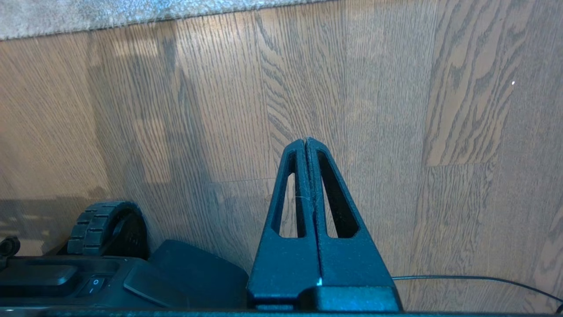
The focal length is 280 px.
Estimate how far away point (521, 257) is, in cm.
56.2
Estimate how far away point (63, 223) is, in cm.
57.6
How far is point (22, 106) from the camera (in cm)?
47.3
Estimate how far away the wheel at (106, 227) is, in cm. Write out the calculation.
Physical size ~ 12.8 cm
Edge pixels: (74, 226), (146, 230)
Size in pixels = sqrt((146 - 74)**2 + (230 - 226)**2) = 72 px
Distance = focal length * physical size / size in pixels = 280 * 12.8 / 72 = 49.8 cm
